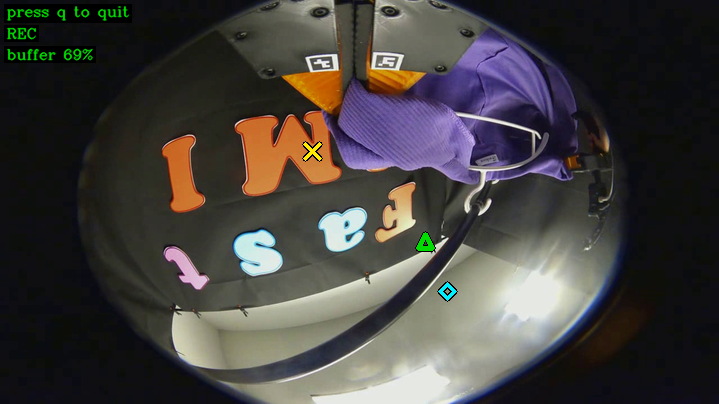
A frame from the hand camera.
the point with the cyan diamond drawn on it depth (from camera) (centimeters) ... 204.2
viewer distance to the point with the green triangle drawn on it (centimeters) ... 135.1
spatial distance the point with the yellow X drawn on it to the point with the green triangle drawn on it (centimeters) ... 117.7
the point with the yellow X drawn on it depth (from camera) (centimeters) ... 63.4
